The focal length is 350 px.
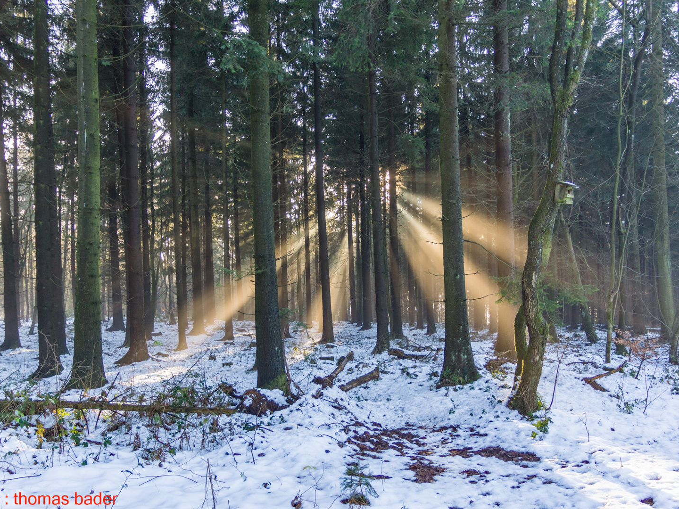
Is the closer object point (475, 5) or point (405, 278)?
point (475, 5)

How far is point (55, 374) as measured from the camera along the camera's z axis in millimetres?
8784

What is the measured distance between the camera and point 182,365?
36.9ft

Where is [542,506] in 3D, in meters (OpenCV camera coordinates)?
(2.04, 2.52, 3.45)

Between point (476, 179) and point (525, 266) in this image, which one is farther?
point (476, 179)

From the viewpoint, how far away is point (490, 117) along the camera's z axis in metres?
14.0

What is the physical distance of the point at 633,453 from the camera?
187 inches

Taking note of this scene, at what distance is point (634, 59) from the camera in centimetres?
1091

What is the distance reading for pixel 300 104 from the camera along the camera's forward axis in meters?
16.0

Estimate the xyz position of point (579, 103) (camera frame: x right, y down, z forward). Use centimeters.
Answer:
(1103, -690, 1574)

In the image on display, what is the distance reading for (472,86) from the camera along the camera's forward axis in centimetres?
1099

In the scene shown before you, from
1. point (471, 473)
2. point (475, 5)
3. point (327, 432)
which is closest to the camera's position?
point (471, 473)

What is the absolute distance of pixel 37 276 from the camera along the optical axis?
989cm

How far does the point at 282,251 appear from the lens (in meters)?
17.1

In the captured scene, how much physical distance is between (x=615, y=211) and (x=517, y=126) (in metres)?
6.47

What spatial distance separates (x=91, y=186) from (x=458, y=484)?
28.0 feet

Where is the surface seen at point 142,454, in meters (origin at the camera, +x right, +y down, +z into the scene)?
(-2.31, 2.35, 4.25)

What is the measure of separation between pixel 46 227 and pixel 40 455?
312 inches

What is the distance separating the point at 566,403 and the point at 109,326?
94.8 ft

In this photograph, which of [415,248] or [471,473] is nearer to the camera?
[471,473]

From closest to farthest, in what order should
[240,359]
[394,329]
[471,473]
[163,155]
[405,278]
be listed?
[471,473] < [240,359] < [394,329] < [163,155] < [405,278]

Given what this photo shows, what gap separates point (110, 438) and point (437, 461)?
14.1 ft

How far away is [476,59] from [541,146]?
446 cm
